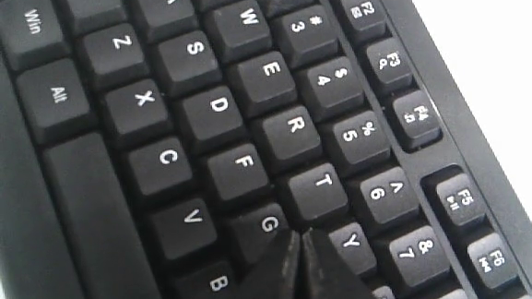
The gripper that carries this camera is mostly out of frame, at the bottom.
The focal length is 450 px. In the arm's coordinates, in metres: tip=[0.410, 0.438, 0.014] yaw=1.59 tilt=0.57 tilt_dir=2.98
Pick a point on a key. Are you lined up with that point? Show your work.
Key: pixel (53, 99)
Spot straight below the gripper: (298, 287)
Offset right in the picture ≈ -0.069 m
Offset up in the picture ≈ 0.050 m
Picture right, in the arm's axes = (cos(yaw), sin(yaw)) = (cos(1.59), sin(1.59)) = (-0.019, 1.000)
Picture up, in the arm's axes = (-sin(yaw), cos(yaw)) = (-1.000, -0.019)
Move = offset right · picture right + offset up · picture up = -0.069 · (-0.019, 1.000) + 0.050 · (-1.000, -0.019) = (-0.049, -0.070) m
New position = tip + move = (0.410, 0.438) + (-0.049, -0.070) = (0.361, 0.368) m
Distance to move = √((-0.049)² + (-0.070)²) = 0.085 m
Lined up (within 0.02 m)? 0.085 ≥ 0.02, so no
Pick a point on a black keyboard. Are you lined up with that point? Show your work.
Black keyboard: pixel (199, 106)
Spot straight below the gripper: (298, 287)
Offset right in the picture ≈ -0.029 m
Offset up in the picture ≈ 0.051 m
Picture right, in the arm's axes = (cos(yaw), sin(yaw)) = (cos(1.59), sin(1.59)) = (-0.019, 1.000)
Picture up, in the arm's axes = (-sin(yaw), cos(yaw)) = (-1.000, -0.019)
Move = offset right · picture right + offset up · picture up = -0.029 · (-0.019, 1.000) + 0.051 · (-1.000, -0.019) = (-0.050, -0.030) m
New position = tip + move = (0.410, 0.438) + (-0.050, -0.030) = (0.360, 0.408) m
Distance to move = √((-0.050)² + (-0.030)²) = 0.058 m
Lined up (within 0.02 m)? 0.058 ≥ 0.02, so no
